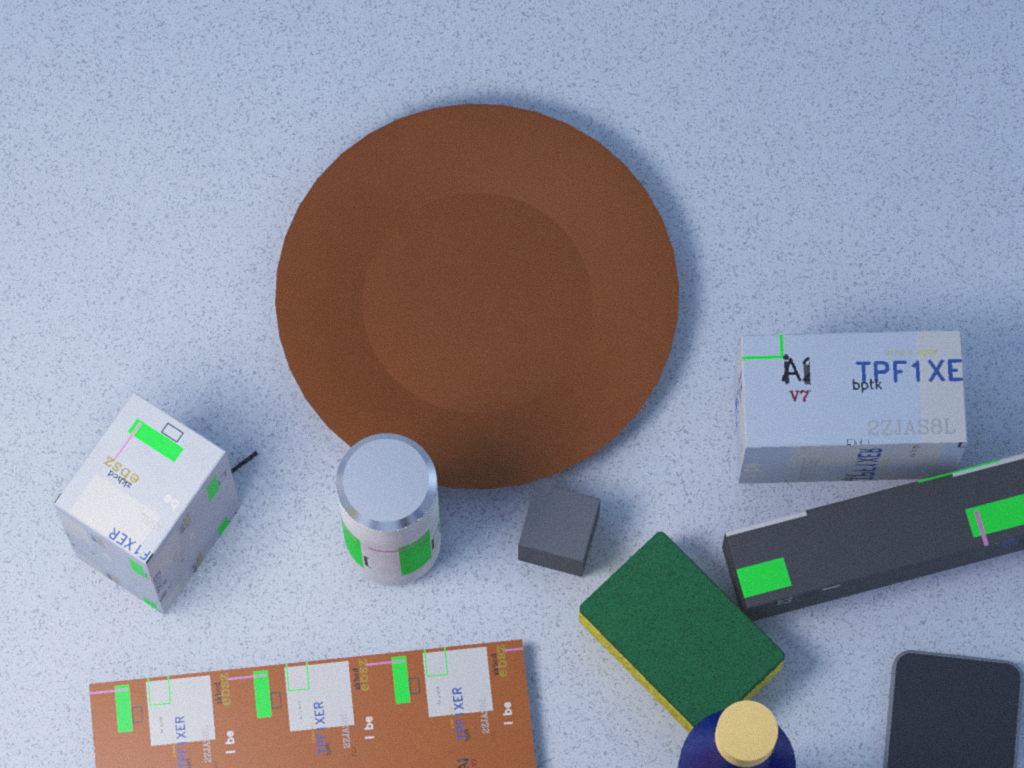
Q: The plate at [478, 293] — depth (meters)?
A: 2.3
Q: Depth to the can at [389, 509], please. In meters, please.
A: 2.2
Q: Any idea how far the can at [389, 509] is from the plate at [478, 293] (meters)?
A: 0.2
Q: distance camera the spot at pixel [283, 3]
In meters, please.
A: 2.4
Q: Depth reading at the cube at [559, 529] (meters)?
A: 2.3
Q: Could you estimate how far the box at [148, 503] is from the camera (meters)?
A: 2.2
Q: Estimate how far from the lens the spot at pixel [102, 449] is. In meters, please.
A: 2.2
